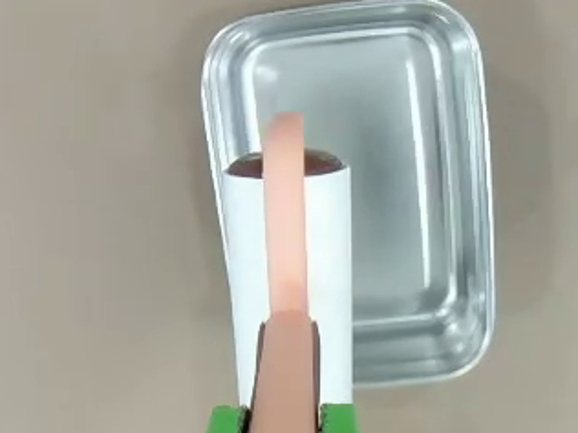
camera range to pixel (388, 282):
37 cm
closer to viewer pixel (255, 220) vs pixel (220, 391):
pixel (255, 220)
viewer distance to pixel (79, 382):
40 cm
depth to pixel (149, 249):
38 cm
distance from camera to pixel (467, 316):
34 cm
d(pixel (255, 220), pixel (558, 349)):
25 cm
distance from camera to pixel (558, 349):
37 cm
